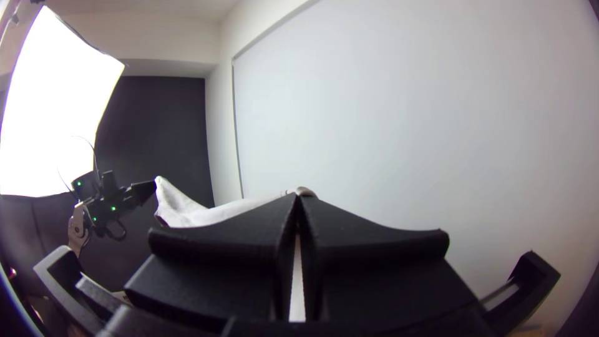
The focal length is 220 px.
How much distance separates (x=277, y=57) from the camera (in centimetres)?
91.8

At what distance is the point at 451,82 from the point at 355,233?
55.6 centimetres

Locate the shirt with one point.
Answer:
[199,215]

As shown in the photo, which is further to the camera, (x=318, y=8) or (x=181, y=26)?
(x=181, y=26)

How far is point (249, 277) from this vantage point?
3.6 centimetres

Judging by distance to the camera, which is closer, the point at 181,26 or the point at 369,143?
the point at 369,143

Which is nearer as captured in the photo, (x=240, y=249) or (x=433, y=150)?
(x=240, y=249)

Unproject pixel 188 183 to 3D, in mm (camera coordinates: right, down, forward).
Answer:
(-896, 334, 1571)

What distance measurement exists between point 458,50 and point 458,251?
1.764 ft

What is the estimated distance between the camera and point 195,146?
5.304 feet

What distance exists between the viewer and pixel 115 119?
118.2 centimetres

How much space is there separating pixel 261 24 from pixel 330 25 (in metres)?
0.494

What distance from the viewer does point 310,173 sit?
811 mm

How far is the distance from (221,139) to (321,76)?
0.941m

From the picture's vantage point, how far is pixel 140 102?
1.314 meters

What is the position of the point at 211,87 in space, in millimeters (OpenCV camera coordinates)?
(-671, -425, 1533)

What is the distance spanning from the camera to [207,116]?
1622 millimetres

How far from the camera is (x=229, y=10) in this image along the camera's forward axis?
132.9 cm
